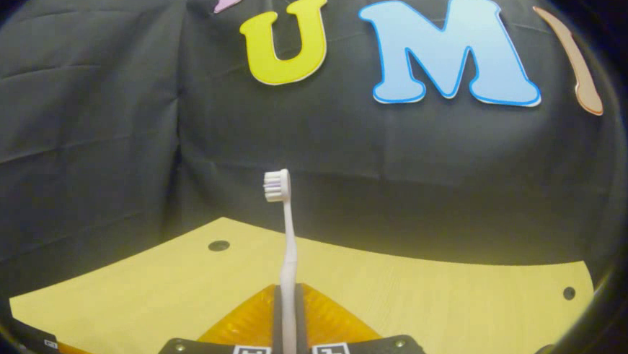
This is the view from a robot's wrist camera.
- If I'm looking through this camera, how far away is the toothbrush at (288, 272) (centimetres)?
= 14.1
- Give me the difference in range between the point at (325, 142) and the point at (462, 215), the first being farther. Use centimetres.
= 15.0
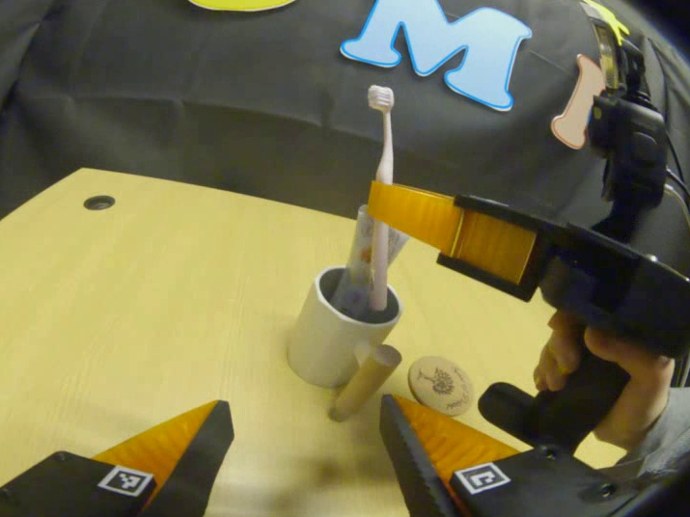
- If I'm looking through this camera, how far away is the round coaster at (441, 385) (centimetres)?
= 32.6
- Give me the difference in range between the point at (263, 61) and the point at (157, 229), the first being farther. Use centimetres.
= 6.2
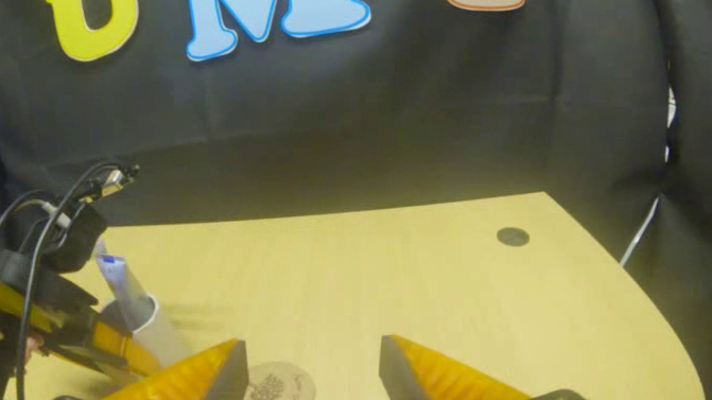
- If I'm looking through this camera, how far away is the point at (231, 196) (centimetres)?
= 68.4
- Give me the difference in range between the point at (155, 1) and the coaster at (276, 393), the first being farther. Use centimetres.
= 20.1
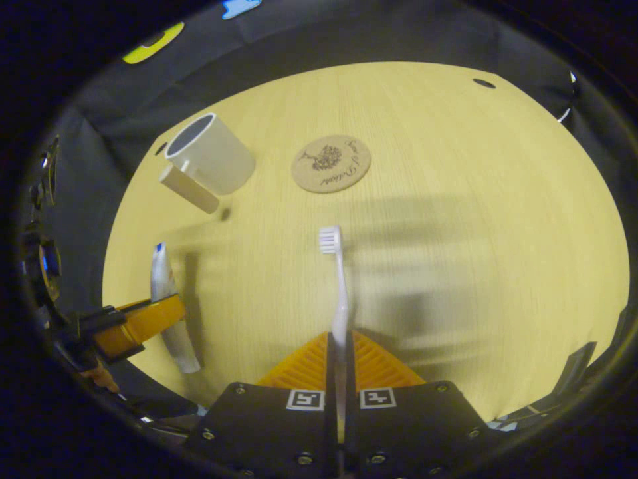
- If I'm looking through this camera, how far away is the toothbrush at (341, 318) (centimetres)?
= 14.3
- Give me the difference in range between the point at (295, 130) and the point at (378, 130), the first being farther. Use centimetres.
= 3.9
